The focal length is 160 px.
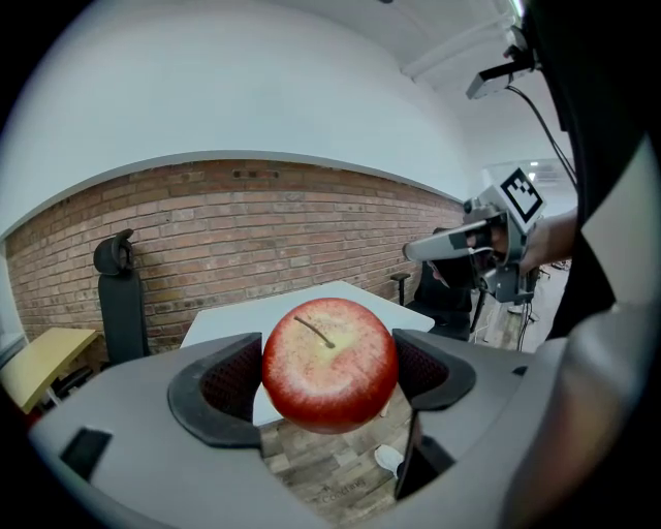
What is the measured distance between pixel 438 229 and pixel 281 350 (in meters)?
1.62

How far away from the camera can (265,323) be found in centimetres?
49.6

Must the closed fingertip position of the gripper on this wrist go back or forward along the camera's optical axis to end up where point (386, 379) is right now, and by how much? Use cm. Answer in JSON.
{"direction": "back", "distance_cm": 4.3}

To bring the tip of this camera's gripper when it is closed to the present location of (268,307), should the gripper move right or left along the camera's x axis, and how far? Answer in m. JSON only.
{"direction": "left", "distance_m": 0.277}

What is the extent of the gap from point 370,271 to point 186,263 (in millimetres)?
1032

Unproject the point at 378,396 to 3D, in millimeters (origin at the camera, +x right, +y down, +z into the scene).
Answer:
(24, 67, 62)

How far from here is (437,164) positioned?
123.4 centimetres

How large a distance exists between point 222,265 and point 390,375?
0.74 metres

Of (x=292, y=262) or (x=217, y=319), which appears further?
(x=292, y=262)

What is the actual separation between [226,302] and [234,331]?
0.24m

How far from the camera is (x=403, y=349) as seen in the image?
0.262 ft

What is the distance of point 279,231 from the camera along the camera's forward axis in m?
0.72

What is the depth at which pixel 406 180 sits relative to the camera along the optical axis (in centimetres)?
102.6

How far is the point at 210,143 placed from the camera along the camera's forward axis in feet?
1.32

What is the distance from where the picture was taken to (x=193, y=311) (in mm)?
543

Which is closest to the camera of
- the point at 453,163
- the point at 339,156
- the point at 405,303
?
the point at 339,156

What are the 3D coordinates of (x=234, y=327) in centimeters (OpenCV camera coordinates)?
(-33.7, 22.6, 47.1)

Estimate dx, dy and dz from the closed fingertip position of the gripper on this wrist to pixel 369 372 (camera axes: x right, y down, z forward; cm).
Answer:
(1.1, 0.1, -4.4)

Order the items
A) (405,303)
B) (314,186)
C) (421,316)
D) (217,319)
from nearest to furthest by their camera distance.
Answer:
(421,316), (217,319), (314,186), (405,303)

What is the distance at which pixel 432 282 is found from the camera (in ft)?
3.87

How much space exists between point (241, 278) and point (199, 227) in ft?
0.94

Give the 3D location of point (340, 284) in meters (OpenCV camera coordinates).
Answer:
(0.050, 0.124, 0.858)

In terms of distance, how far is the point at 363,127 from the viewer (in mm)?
732

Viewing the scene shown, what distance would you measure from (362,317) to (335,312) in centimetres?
1.6

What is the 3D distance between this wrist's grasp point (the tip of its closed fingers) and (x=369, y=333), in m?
0.04

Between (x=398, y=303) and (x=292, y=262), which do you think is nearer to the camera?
(x=292, y=262)

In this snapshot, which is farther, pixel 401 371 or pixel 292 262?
pixel 292 262
